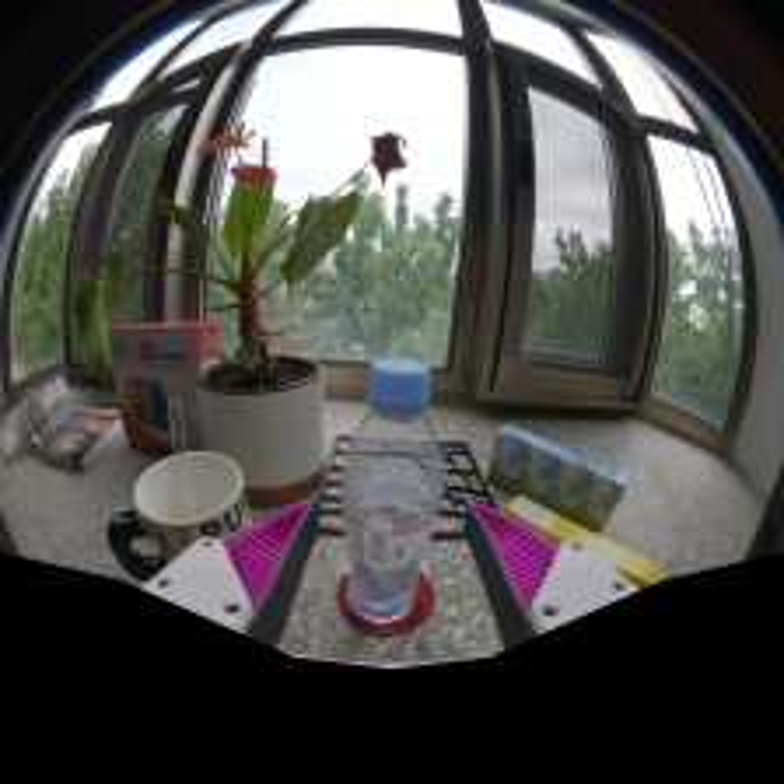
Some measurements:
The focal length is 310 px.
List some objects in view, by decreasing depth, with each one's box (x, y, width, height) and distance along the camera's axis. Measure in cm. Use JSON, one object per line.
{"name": "black metal rack", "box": [318, 434, 179, 105], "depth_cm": 41.9}
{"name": "blue green tissue pack", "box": [486, 424, 140, 108], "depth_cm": 35.3}
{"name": "red white box", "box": [112, 322, 108, 133], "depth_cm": 34.1}
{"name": "white flower pot", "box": [196, 360, 130, 148], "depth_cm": 31.6}
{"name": "potted plant", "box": [74, 133, 332, 375], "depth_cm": 29.9}
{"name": "red round coaster", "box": [336, 574, 98, 63], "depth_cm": 23.5}
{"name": "white mug", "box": [108, 452, 137, 129], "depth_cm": 20.1}
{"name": "clear plastic water bottle", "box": [343, 360, 105, 263], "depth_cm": 15.4}

